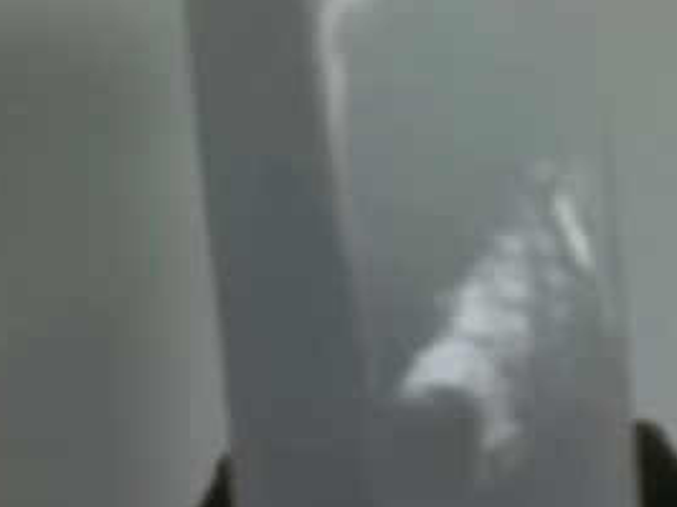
From this vantage point, how far off is the spot at pixel column 107, row 219? Answer in a sentence.
The spot at pixel column 107, row 219 has a depth from the camera of 23.3 cm.

please estimate depth for the spot at pixel column 97, row 302
Answer in a sentence.
The estimated depth of the spot at pixel column 97, row 302 from the camera is 23.1 cm.

Quick one: depth of the spot at pixel column 54, row 338? Answer in a sentence.
By my estimate, the spot at pixel column 54, row 338 is 23.1 cm from the camera.

If I'm looking through this camera, how far away is the spot at pixel column 663, row 313? Answer in a sentence.
In camera coordinates, the spot at pixel column 663, row 313 has a depth of 23.3 cm.

Depth estimate for the spot at pixel column 74, row 11, please. Answer in a sentence.
From the lens, the spot at pixel column 74, row 11 is about 23.6 cm away.

how far away is the spot at pixel column 59, row 8 from the camera in this shot
Answer in a sentence.
The camera's distance to the spot at pixel column 59, row 8 comes out to 23.6 cm.

Would the spot at pixel column 54, row 280 be more than 60 cm from the camera in this shot?
no

